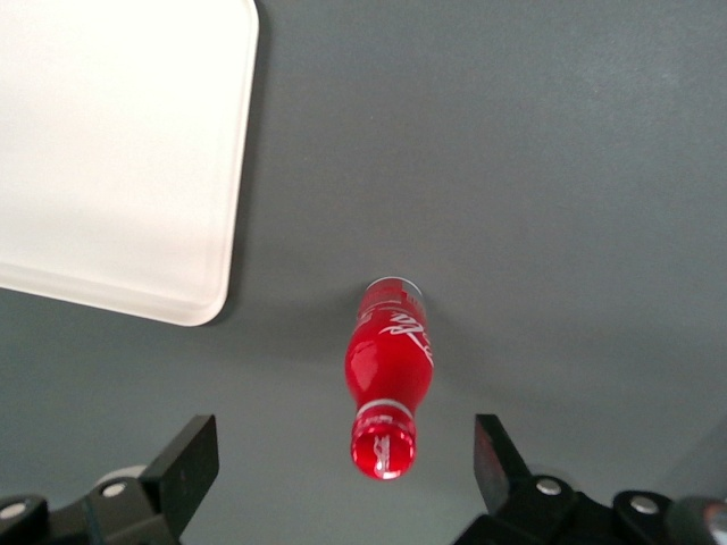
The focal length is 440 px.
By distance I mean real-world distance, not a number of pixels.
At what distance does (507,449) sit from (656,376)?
0.330 metres

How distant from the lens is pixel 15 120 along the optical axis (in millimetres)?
337

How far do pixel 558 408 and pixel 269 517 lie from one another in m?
0.292

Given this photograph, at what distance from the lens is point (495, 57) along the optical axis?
1.023ft

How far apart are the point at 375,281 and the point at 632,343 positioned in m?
0.220

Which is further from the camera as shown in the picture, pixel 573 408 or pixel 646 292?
pixel 573 408

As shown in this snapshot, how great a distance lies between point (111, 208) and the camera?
35.1cm

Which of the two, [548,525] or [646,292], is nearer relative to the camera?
[548,525]

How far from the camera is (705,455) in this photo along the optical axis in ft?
1.264

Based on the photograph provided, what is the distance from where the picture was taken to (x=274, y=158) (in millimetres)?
337

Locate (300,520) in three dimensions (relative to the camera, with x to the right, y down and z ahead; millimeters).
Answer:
(-67, 242, 424)

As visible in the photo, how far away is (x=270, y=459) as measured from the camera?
407 millimetres

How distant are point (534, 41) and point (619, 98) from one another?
0.075 meters

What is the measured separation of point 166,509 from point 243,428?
1.024 ft

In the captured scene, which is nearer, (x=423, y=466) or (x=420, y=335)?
(x=420, y=335)

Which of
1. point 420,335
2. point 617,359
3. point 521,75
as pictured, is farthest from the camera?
point 617,359

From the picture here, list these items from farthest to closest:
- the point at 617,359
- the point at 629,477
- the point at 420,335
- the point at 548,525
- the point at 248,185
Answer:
the point at 629,477, the point at 617,359, the point at 248,185, the point at 420,335, the point at 548,525

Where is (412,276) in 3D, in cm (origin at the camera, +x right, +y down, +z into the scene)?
(3.6, 0.3, 35.6)

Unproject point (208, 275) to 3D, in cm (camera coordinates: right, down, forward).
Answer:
(-13.2, 0.2, 36.1)

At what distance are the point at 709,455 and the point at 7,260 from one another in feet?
2.075

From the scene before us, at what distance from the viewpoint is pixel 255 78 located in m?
0.323

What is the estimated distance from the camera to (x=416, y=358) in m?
0.240

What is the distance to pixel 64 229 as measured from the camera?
0.357m
